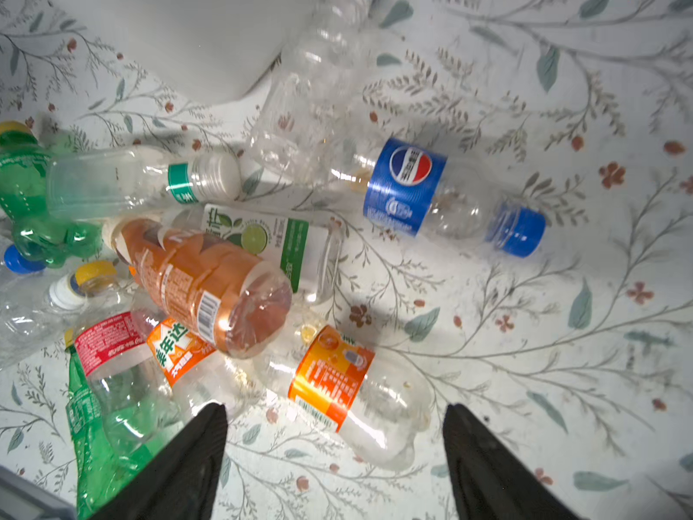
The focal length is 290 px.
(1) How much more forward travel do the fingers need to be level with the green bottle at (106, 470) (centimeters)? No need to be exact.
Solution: 8cm
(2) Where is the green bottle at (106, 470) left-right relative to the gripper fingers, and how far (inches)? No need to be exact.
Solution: left by 8in
